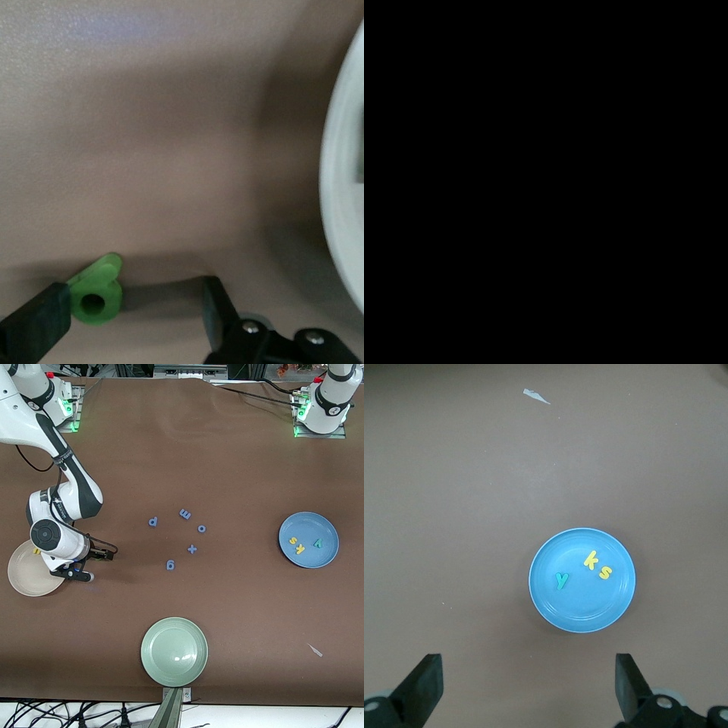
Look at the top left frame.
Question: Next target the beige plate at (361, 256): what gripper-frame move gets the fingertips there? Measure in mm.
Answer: About 89mm right, 31mm up and 35mm back.

